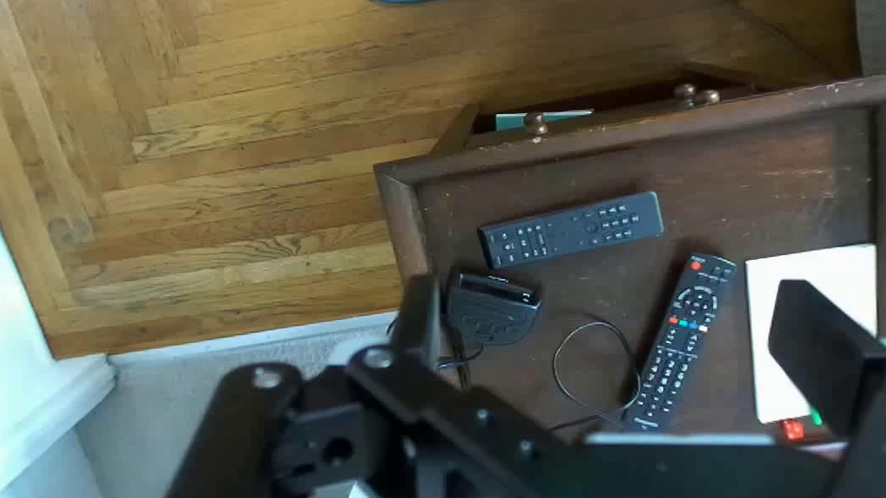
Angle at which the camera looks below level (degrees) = 68
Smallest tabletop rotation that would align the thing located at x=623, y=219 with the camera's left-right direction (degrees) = 16
